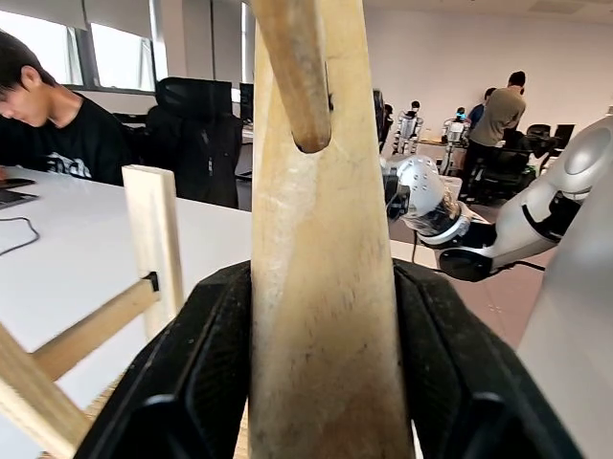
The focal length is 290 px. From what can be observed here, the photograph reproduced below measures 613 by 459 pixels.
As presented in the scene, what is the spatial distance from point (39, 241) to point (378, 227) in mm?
717

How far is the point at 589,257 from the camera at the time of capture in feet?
0.666

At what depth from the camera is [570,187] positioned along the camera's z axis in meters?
0.273

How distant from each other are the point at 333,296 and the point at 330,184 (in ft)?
0.096

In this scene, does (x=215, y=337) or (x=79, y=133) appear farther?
(x=79, y=133)

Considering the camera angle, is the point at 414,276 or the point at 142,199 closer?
the point at 414,276

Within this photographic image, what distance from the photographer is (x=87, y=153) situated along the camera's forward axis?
0.914 metres

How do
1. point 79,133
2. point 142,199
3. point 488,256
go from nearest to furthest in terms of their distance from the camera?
point 142,199
point 488,256
point 79,133

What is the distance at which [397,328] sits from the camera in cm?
7.2

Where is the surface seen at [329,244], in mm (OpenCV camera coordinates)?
(4, -1, 73)

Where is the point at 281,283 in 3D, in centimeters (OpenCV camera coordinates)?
(-0.8, 0.9, 7.3)

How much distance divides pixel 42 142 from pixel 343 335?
4.066 feet

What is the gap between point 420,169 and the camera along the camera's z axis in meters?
0.342

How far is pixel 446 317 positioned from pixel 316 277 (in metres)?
0.030

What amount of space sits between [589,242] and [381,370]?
23.0cm

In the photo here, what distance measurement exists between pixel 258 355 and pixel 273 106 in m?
0.067

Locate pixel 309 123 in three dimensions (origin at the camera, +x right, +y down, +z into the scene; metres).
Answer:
(-0.001, -0.030, 0.070)

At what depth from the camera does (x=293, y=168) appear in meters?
0.077

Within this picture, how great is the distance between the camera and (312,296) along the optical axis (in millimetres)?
71

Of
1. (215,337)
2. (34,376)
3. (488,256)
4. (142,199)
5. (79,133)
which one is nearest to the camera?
(215,337)

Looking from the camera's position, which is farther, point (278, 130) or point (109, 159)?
point (109, 159)

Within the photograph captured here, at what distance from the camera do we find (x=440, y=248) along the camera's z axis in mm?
403

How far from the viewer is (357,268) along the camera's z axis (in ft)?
0.235
